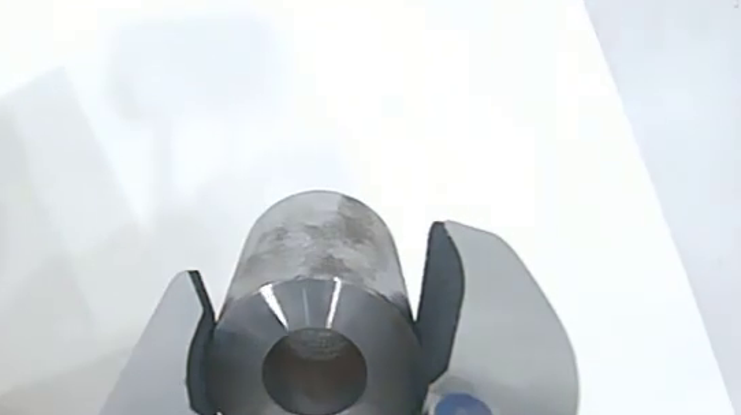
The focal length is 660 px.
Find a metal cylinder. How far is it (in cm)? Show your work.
Pixel: (313, 366)
Opposite edges: (210, 349), (408, 307)
Size in pixels = √((408 − 210)² + (349 − 307)²) = 202 px
Real size ≈ 3.3 cm
Depth = focal length × real size / size in pixels = 660 × 3.3 / 202 = 10.8 cm
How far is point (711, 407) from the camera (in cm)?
27.5
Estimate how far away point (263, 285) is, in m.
0.105
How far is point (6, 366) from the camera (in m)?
0.285
